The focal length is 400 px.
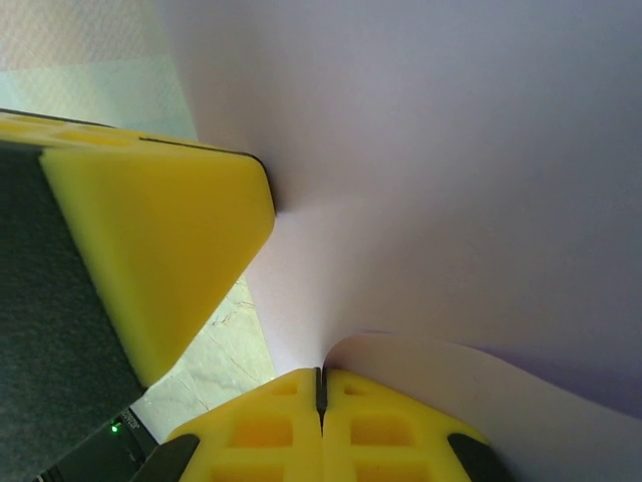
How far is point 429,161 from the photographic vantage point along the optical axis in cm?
5.3

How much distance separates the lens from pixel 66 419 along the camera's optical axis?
2.02 inches

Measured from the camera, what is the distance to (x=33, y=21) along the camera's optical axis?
138 mm

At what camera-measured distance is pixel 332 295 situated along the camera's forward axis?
81mm

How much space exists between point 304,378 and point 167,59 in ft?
0.25

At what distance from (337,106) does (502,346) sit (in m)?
0.04

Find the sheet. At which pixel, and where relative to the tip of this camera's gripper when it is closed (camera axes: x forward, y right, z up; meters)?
[431, 171], offset (-0.039, 0.014, 0.045)

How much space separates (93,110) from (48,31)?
3.1cm

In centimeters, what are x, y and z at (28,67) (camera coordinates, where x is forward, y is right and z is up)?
(16.4, -12.1, 7.3)

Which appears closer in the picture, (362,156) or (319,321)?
(362,156)

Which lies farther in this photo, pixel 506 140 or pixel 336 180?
pixel 336 180

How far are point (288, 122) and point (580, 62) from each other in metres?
0.04

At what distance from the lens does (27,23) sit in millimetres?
143

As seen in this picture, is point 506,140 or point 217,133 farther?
point 217,133

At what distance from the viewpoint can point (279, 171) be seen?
0.251ft

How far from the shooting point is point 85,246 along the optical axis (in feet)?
0.15

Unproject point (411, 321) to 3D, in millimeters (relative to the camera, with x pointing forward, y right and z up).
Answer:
(68, 16, -14)

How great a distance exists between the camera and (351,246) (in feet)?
0.23
